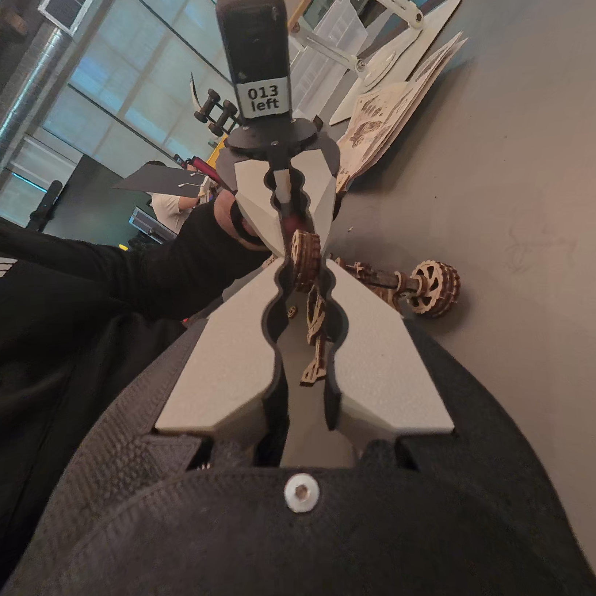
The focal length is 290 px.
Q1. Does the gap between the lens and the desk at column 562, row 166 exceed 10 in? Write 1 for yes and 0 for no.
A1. 0

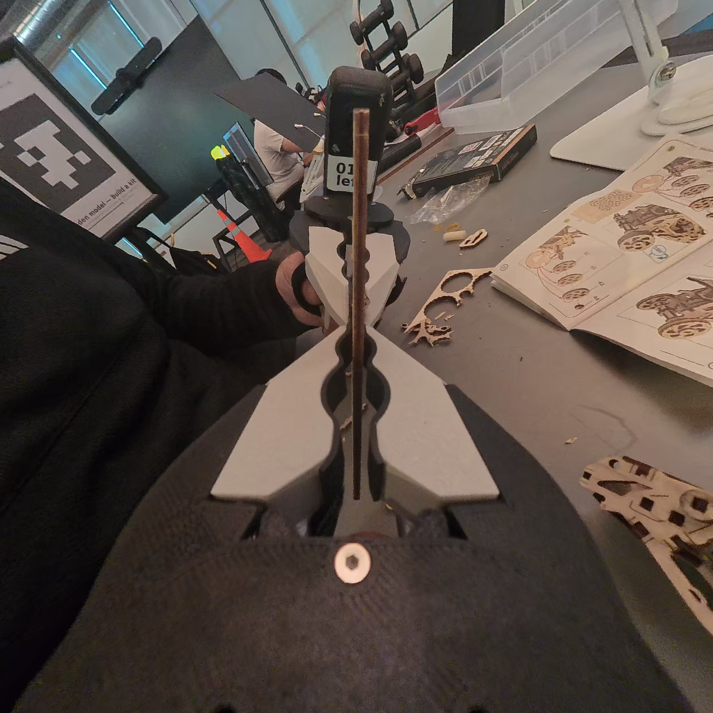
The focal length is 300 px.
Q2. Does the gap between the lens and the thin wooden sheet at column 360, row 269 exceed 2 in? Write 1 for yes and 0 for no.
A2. 1

